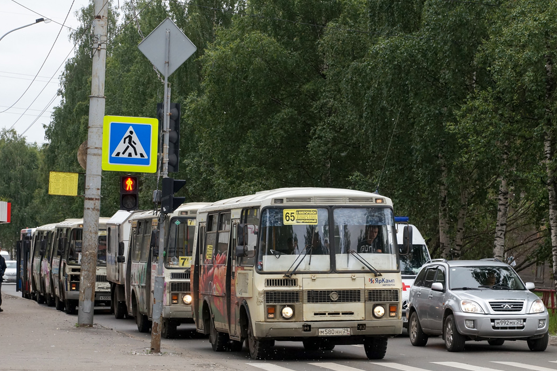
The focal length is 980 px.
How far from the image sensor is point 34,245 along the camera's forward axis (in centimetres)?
4240

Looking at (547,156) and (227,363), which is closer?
(227,363)

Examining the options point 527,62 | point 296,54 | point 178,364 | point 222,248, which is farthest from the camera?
point 296,54

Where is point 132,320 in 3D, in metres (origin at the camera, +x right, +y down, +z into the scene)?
(-4.26, 3.95, 28.52)

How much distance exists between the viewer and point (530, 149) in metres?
26.5

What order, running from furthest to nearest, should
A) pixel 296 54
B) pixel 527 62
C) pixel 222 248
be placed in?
1. pixel 296 54
2. pixel 527 62
3. pixel 222 248

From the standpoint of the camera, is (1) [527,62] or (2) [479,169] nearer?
(1) [527,62]

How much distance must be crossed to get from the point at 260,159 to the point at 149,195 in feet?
40.2

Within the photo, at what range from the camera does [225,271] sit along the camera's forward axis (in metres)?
17.3

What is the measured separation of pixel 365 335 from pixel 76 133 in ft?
170

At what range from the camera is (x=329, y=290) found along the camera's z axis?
50.8ft

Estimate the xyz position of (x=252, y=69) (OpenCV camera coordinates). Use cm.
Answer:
(-108, -486, 4107)

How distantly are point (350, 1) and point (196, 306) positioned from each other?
23.7 metres

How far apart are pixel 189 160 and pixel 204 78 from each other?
589 cm

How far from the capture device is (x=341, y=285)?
15.5 metres

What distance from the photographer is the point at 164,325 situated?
70.1ft

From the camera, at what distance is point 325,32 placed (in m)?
40.0

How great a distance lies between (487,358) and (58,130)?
184 feet

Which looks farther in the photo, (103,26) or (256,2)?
(256,2)

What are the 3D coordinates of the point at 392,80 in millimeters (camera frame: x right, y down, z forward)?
(3802, -3512, 32677)

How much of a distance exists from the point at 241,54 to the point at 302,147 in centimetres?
503

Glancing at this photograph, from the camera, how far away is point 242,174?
42965 millimetres

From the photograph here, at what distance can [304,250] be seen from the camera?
15.6 metres
